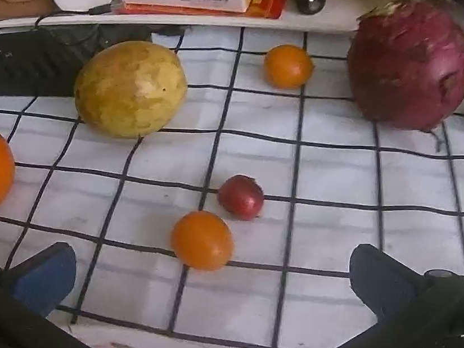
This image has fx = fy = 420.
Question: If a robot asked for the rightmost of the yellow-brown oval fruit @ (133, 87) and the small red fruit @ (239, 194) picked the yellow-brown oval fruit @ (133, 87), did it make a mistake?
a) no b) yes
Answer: b)

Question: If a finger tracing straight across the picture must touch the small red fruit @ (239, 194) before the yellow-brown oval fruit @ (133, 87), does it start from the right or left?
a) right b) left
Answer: a)

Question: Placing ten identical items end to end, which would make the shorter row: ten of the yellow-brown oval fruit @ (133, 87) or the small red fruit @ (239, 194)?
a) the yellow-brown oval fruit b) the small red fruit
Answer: b)

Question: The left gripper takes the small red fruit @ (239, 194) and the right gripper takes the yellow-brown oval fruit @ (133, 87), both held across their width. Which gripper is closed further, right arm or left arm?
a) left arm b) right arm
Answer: a)

